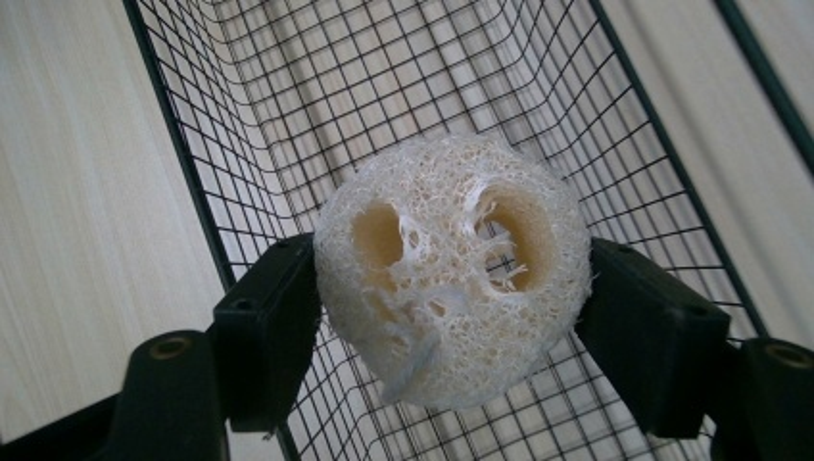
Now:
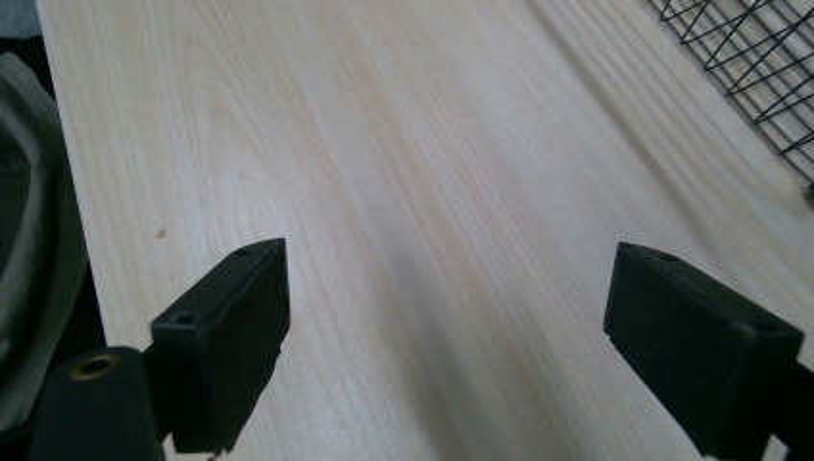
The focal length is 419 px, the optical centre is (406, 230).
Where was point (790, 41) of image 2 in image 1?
out of view
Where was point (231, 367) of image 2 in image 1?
on the gripper
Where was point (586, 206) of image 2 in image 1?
out of view
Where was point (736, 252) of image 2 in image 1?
out of view
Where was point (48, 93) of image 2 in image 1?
out of view
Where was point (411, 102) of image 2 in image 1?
out of view
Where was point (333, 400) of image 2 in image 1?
out of view
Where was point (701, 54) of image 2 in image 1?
out of view
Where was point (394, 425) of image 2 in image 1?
out of view
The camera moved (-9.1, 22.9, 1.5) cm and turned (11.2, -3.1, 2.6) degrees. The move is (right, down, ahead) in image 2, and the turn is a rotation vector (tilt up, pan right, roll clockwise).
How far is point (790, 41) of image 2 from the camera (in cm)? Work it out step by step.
Same point in image 1: out of view, so can't triangulate
Estimated depth ≈ 15.0 cm
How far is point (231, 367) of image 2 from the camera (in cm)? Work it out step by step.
Same point in image 1: it moves with the camera, so can't triangulate
Estimated depth ≈ 6.9 cm
